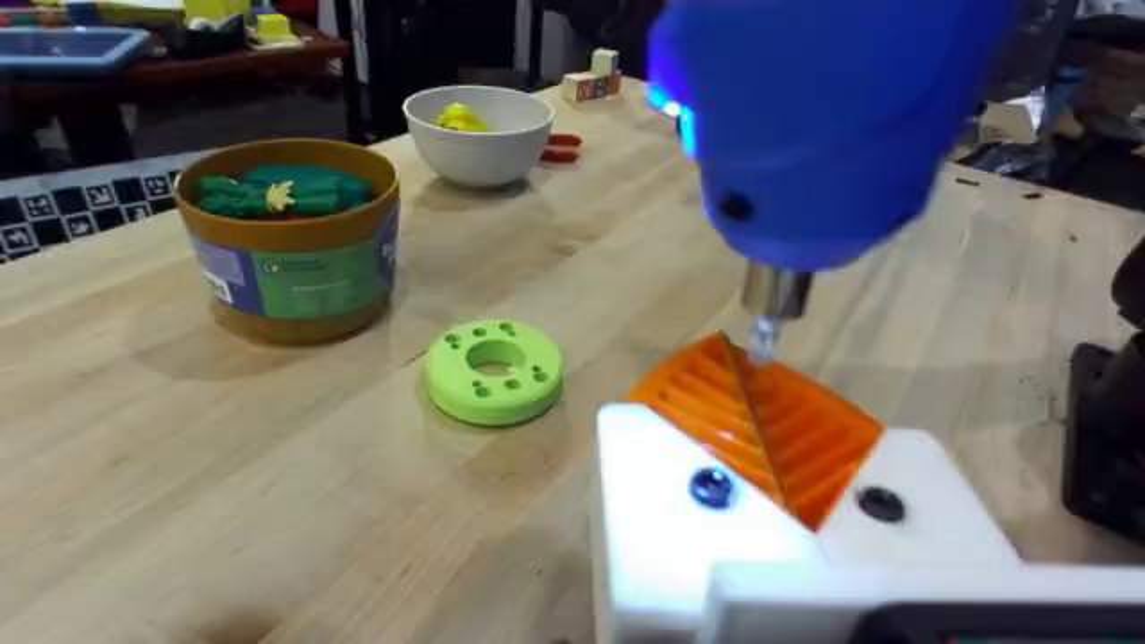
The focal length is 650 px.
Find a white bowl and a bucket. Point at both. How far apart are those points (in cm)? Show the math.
White bowl: at (483, 160), depth ≈ 62.1 cm
Bucket: at (299, 271), depth ≈ 40.3 cm
Offset in the image plane ≈ 15.2 cm
Depth offset = 62.1 − 40.3 = 21.8 cm
Distance = √(offset in the image plane² + depth offset²) = √(15.2² + 21.8²) = 26.6 cm
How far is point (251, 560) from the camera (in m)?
0.313
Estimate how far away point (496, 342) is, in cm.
43.6
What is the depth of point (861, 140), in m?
0.092
